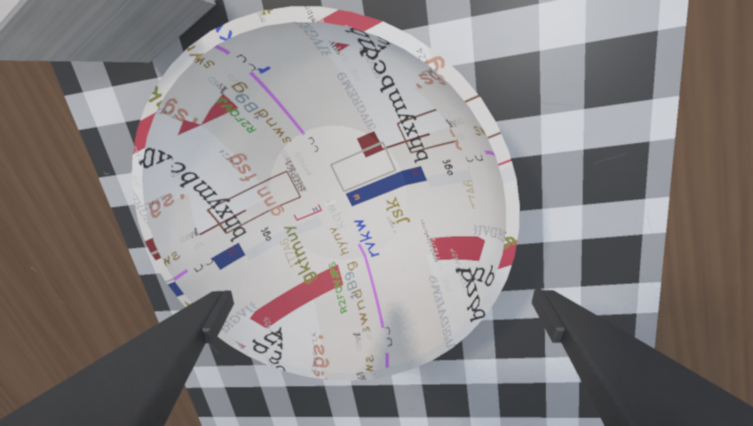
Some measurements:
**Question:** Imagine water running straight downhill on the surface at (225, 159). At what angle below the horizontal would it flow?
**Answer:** 38°

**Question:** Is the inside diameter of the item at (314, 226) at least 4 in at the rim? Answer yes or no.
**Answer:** yes

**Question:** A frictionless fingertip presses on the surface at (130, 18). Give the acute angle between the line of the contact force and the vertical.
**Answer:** 90°

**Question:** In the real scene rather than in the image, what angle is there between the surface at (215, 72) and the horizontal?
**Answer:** 57°

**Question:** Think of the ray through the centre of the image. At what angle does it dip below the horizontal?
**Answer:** 68°

